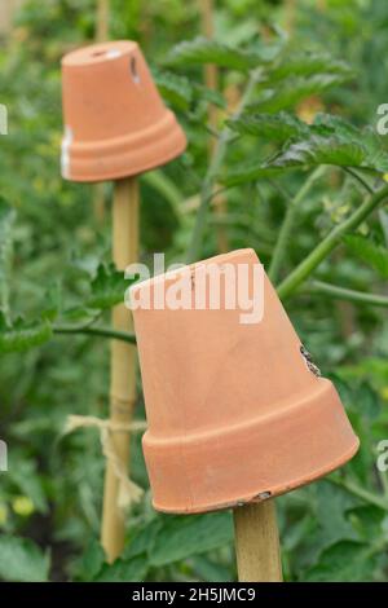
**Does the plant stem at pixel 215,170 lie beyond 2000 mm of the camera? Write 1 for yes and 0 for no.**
0

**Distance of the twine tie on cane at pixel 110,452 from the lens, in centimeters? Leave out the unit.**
114.4

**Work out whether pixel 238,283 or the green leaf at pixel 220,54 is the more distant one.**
green leaf at pixel 220,54

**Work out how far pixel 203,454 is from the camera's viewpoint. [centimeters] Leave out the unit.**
89.0

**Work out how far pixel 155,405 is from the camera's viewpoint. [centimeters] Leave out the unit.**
90.4

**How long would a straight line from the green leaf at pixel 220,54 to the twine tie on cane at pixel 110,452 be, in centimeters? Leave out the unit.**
24.4

